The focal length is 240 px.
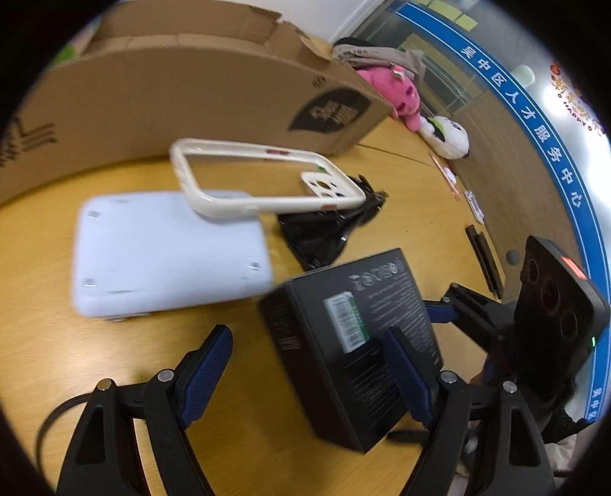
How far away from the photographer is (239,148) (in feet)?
0.52

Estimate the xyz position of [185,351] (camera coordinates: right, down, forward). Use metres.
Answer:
(-0.063, 0.045, 0.104)

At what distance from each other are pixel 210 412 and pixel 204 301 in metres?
0.06

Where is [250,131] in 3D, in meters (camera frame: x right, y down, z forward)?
(-0.042, -0.099, 0.152)

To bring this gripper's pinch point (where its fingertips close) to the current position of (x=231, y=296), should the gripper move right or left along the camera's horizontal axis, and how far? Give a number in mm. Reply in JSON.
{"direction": "left", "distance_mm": 36}

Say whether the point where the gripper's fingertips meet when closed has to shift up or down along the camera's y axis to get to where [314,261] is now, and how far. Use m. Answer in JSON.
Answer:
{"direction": "up", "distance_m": 0.036}

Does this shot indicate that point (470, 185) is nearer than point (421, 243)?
No

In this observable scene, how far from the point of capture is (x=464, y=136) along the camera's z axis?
50.7cm

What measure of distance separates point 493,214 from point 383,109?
0.69 metres

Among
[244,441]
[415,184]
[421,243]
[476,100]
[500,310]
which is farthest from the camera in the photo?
[476,100]

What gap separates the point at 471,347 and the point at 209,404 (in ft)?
1.11

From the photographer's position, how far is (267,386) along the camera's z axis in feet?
0.39

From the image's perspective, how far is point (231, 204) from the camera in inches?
4.36

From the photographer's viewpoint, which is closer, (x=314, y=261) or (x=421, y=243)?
(x=314, y=261)

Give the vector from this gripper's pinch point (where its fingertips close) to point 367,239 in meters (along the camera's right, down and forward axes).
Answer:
(0.057, -0.058, 0.084)

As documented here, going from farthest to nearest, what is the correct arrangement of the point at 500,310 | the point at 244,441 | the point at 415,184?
the point at 415,184, the point at 500,310, the point at 244,441

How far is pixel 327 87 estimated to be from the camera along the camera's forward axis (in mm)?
134

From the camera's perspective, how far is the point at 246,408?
0.11 m

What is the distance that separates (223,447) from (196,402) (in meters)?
0.06

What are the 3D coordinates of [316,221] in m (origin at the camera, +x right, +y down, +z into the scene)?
(0.006, -0.030, 0.160)

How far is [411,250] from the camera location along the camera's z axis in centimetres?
25.4

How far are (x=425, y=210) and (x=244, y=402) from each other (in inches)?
13.59

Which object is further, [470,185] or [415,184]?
[470,185]

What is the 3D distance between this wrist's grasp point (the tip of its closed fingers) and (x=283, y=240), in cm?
6.3

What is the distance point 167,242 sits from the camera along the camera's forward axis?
0.319ft

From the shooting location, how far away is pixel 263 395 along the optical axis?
11.6 centimetres

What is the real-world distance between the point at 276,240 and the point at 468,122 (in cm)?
85.0
